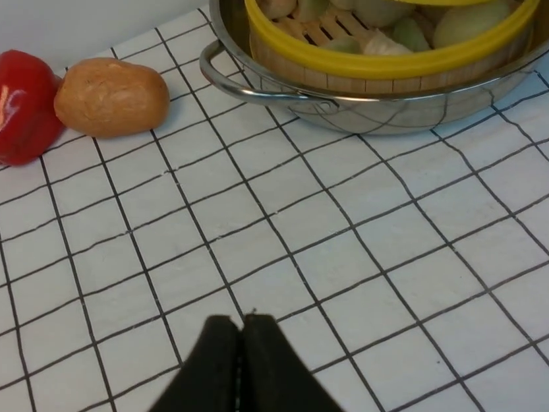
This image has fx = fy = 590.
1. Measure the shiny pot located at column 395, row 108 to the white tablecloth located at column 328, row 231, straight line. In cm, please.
The distance is about 9.4 centimetres.
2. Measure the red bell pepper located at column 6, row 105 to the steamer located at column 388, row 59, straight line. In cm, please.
The distance is about 28.6 centimetres.
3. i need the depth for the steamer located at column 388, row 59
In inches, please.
The camera is 15.4 inches from the steamer located at column 388, row 59.
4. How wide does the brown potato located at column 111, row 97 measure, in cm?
About 8.6 centimetres across.
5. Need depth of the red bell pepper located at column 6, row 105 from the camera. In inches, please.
Roughly 18.2 inches from the viewpoint.
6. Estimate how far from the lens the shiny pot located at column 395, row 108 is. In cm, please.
The camera is 39.7 centimetres from the shiny pot located at column 395, row 108.
